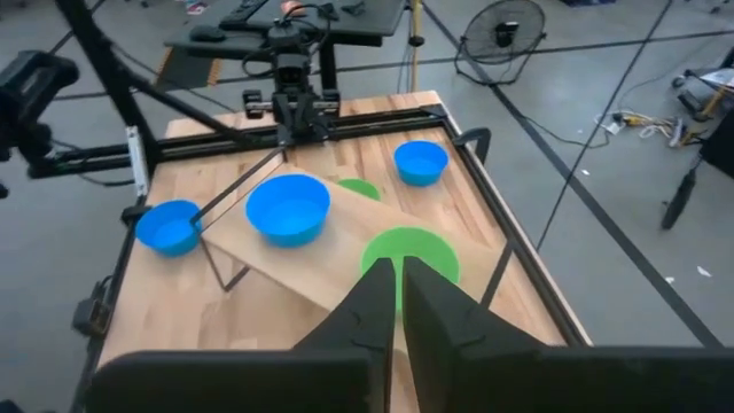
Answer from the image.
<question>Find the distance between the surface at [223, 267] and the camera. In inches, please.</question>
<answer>26.9 in</answer>
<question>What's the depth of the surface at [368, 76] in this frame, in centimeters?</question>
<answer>297.8 cm</answer>
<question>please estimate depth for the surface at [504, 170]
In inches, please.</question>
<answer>85.1 in</answer>
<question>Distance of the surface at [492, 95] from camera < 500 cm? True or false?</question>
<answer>True</answer>
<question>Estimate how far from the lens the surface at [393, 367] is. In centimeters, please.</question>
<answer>55.5 cm</answer>
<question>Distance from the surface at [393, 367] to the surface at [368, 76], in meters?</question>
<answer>2.750 m</answer>
